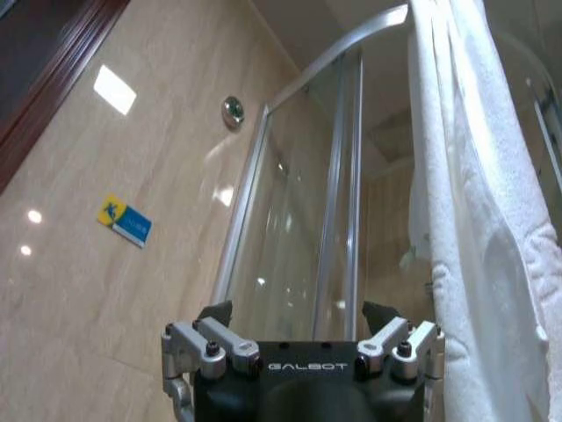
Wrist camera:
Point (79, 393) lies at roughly 581 mm from the camera.
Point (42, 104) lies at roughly 648 mm from the camera.
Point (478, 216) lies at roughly 426 mm from the camera.
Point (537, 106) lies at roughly 879 mm from the camera.
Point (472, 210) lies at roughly 436 mm from the camera.
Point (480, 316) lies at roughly 371 mm from the camera.
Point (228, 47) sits 1129 mm from the camera.
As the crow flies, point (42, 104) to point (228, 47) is 661 mm.
